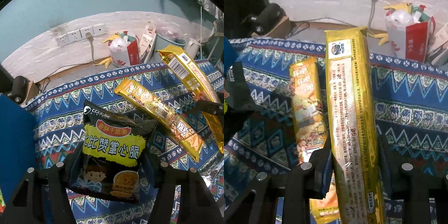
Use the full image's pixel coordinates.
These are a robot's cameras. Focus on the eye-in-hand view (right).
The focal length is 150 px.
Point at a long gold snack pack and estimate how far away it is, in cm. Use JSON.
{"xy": [356, 138], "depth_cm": 9.4}
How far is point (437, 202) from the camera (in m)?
0.06
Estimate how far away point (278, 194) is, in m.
0.06
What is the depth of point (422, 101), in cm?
19.9
